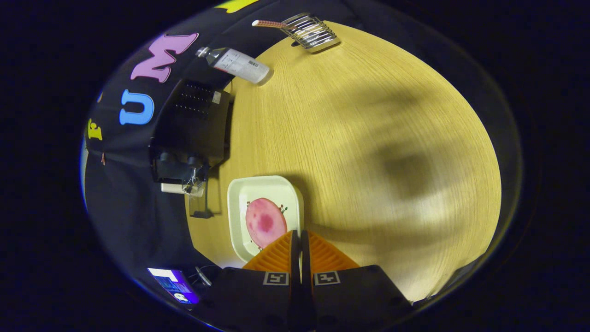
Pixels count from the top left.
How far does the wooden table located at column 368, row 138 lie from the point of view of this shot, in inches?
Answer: 5.8
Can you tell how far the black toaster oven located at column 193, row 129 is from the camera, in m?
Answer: 0.252
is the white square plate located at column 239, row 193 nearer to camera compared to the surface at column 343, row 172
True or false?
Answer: false
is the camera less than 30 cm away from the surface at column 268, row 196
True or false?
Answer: true
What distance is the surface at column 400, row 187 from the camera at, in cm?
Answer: 12.6
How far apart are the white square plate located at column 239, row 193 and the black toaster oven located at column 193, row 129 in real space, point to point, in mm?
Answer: 196
